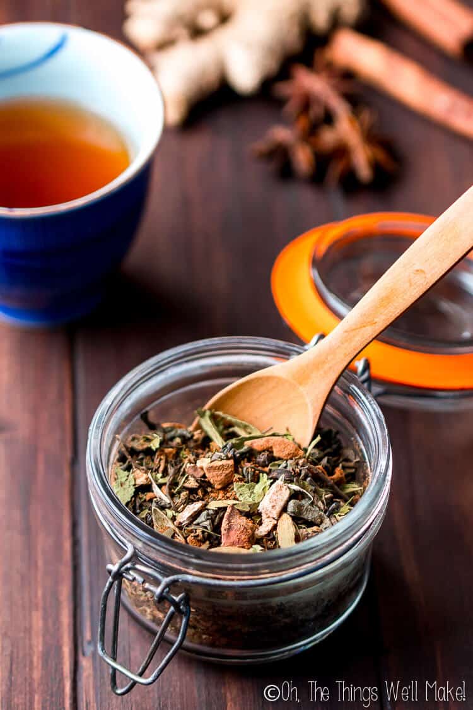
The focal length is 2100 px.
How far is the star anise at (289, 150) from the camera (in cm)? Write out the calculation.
Opposite edges: (303, 114), (303, 179)
Real span ~ 2.3 cm
Span in pixels = 179 - 114 = 65 px
Distance = focal length * real span / span in pixels = 2100 * 2.3 / 65 = 74.3 cm
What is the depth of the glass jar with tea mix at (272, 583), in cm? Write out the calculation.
Opposite edges: (240, 336), (240, 664)
Real span ~ 9.4 cm
Span in pixels = 664 - 336 = 328 px
Distance = focal length * real span / span in pixels = 2100 * 9.4 / 328 = 60.2 cm
